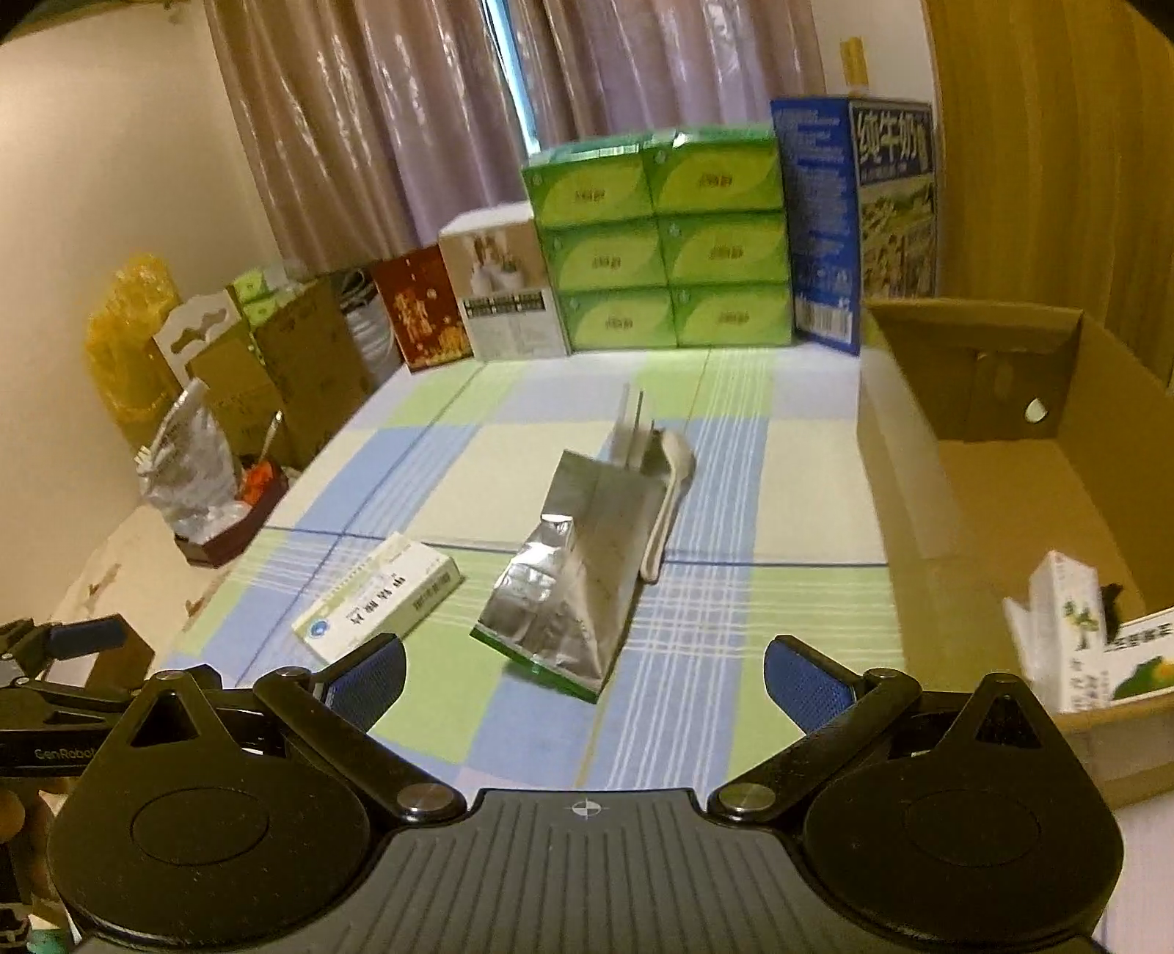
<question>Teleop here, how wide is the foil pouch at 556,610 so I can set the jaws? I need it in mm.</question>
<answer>78 millimetres</answer>
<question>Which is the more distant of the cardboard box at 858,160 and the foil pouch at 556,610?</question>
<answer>the cardboard box</answer>
